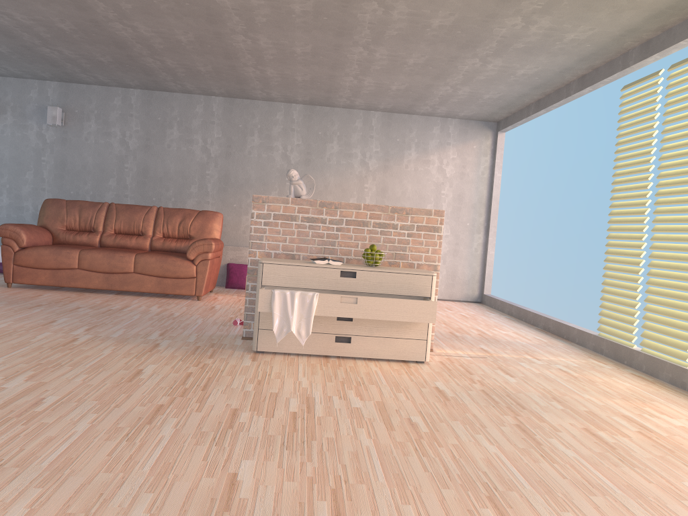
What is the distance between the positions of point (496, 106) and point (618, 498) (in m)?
5.78

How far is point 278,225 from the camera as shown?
4.32 metres

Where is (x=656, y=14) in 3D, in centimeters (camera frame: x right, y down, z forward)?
(212, -165, 403)

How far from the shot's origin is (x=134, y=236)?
6775mm

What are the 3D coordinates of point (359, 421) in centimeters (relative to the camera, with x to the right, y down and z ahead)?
(7, 73, 267)

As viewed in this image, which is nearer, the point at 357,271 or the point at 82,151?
the point at 357,271

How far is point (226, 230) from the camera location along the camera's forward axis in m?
7.91

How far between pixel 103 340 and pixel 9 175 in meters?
4.92

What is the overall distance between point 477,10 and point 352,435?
3.16m

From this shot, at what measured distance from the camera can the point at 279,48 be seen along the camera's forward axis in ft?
18.0

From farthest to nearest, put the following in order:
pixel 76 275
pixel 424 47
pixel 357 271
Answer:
pixel 76 275 → pixel 424 47 → pixel 357 271

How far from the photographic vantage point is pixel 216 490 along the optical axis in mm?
1877

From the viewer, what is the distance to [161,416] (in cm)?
254

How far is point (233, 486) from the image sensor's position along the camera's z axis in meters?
1.92

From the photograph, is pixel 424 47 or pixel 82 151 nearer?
pixel 424 47

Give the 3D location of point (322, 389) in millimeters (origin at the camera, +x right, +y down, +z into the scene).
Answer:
(-116, 697, 3162)

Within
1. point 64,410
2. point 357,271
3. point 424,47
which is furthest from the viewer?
point 424,47

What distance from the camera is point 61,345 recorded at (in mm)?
3698

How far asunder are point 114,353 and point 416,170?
5.32 m

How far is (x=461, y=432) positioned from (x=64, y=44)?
17.9ft

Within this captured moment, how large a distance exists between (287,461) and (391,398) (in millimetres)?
1042

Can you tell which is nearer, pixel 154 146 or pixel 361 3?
pixel 361 3

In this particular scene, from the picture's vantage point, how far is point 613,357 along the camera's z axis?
469 cm
